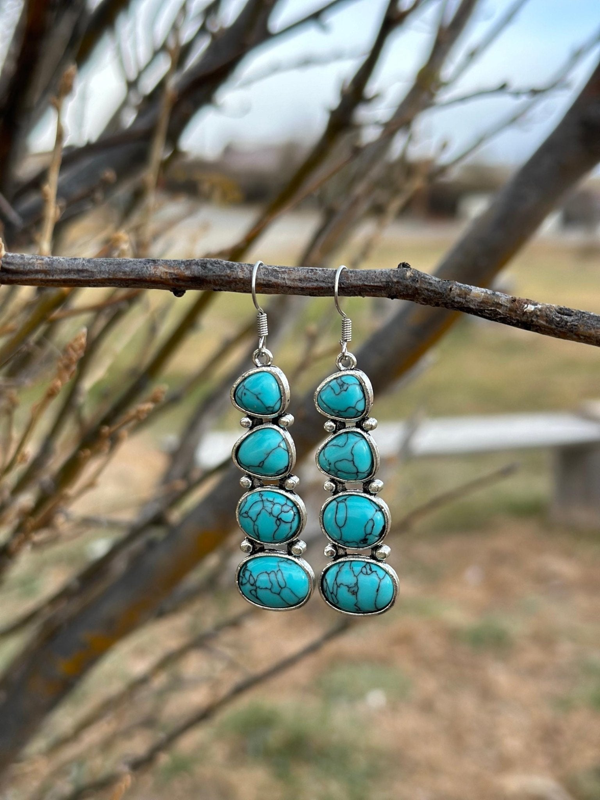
the turquoise stone at (358, 586) span across - 1.3 centimetres
the turquoise dangle earring at (353, 504) tip-to-tip length - 6.3 centimetres
